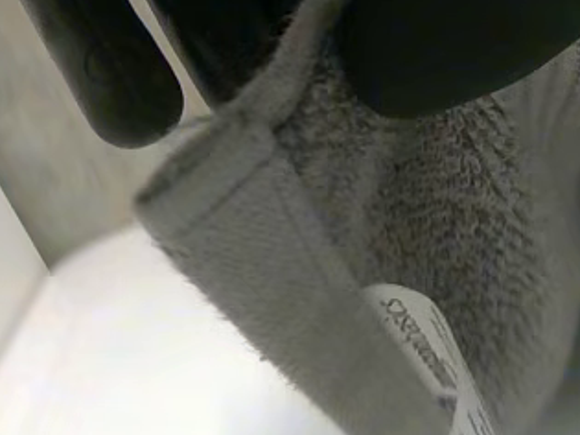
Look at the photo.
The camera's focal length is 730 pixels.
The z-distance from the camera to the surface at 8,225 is 28in.
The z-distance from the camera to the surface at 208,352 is 19in.
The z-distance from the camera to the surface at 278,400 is 16in.
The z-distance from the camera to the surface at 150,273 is 25in.
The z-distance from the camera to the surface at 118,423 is 18in.
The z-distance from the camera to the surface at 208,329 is 20in.
